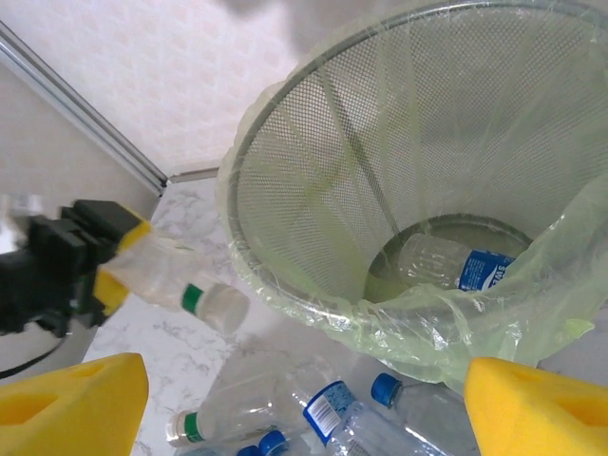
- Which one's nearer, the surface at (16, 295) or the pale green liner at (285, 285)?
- The pale green liner at (285, 285).
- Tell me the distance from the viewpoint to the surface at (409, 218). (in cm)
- 49.0 cm.
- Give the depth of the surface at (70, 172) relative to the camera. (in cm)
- 74.5 cm.
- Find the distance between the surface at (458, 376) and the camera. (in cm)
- 18.4 cm.
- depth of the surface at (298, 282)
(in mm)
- 216 mm.
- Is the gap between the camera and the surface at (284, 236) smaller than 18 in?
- Yep.
